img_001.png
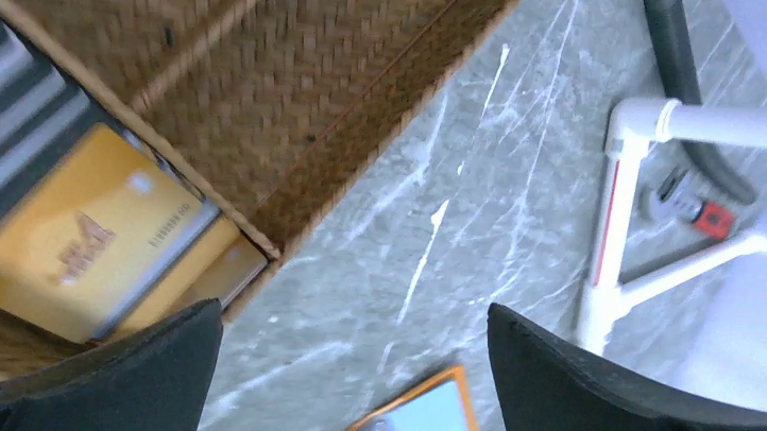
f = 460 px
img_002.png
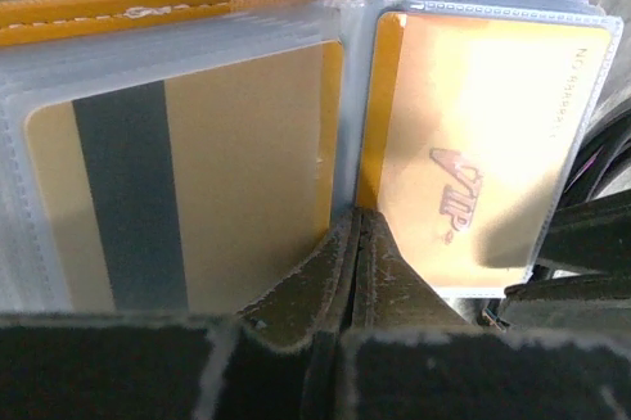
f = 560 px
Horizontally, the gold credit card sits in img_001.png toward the left.
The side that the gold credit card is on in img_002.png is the right.
